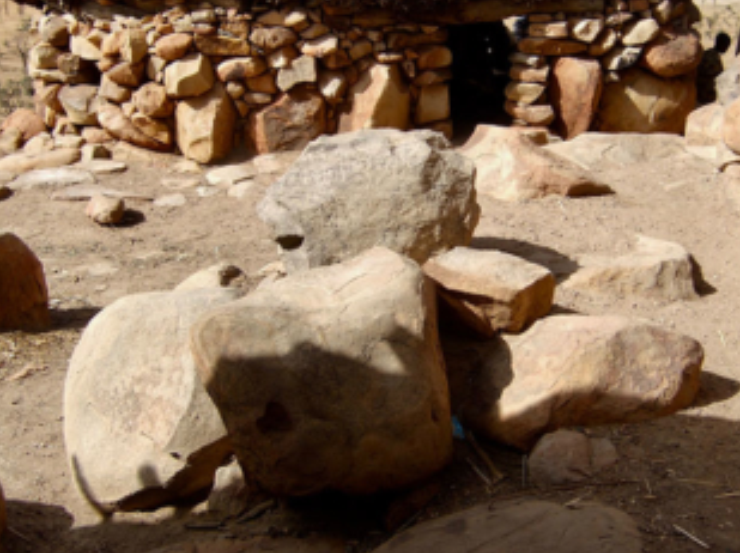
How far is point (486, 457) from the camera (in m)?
3.402
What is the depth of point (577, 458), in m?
3.203
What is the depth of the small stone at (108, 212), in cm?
650.8
